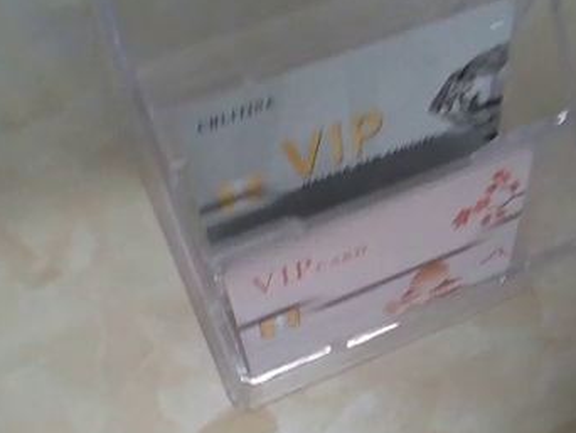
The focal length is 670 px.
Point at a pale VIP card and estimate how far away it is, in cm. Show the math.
Position in the image: (342, 285)
Endpoints: (238, 327), (523, 209)
Span in pixels = sqrt((523 - 238)**2 + (327 - 209)**2) = 308 px
Real span ~ 8.6 cm
Distance from the camera = focal length * real span / span in pixels = 670 * 8.6 / 308 = 18.7 cm
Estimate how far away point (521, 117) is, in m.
0.216
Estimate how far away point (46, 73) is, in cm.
18.8
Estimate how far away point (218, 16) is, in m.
0.196
